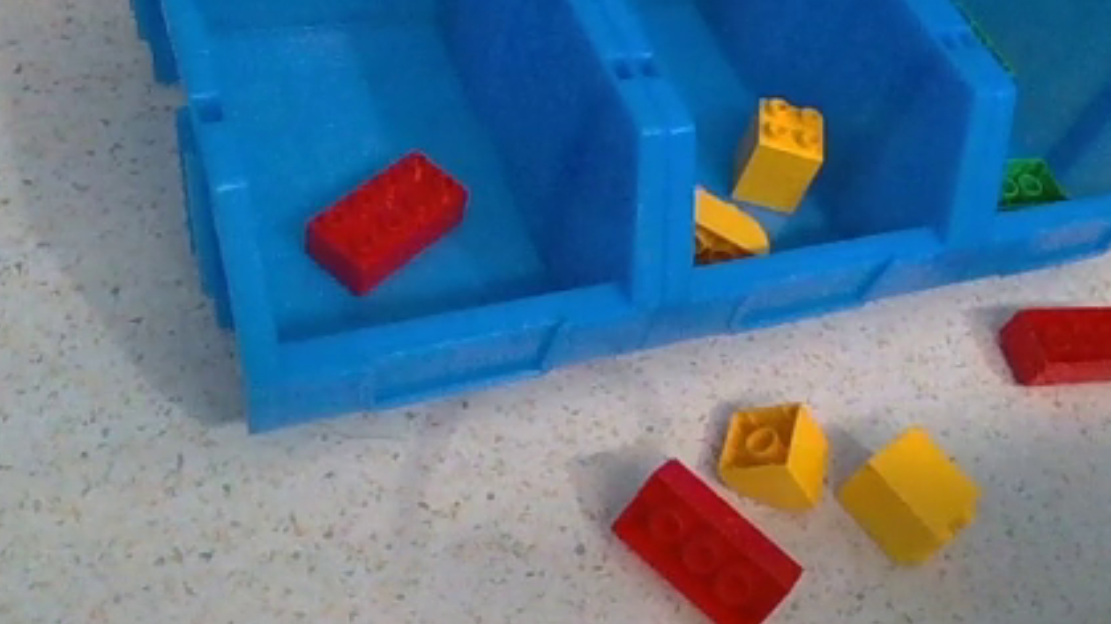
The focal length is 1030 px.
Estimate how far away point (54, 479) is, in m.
0.353
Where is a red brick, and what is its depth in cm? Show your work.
Location: (704, 551)
Endpoints: (639, 491), (774, 610)
Apparent size = sqrt((774 - 639)^2 + (610 - 491)^2) = 180 px
Physical size: about 6.4 cm
Distance from the camera = focal length * physical size / apparent size = 1030 * 6.4 / 180 = 36.6 cm
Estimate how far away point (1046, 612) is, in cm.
42.1
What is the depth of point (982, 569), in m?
0.425
